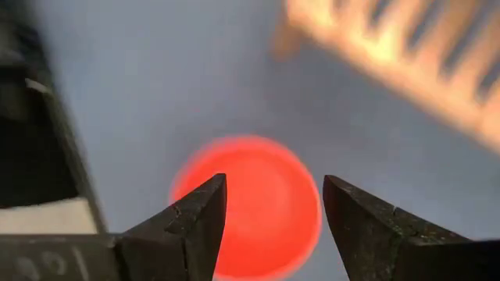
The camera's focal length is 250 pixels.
Question: Distance the end effector must still advance to draw level with the red bowl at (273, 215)? A rough figure will do. Tell me briefly.
Answer: 170 mm from the fingertips.

Question: In the wrist image, what vertical offset does the red bowl have from the end effector's pointing axis? A rough figure will do. Tell me briefly.
Answer: Roughly 143 mm down.

